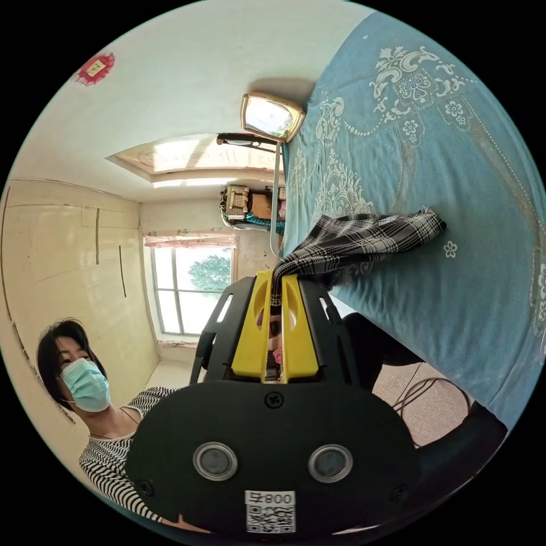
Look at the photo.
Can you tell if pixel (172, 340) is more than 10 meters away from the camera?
Nope
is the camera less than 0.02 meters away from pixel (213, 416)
Nope
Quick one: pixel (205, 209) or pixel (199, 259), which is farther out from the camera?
Pixel (199, 259)
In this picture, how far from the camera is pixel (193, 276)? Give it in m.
3.79 meters
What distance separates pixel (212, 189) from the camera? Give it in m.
2.65 meters
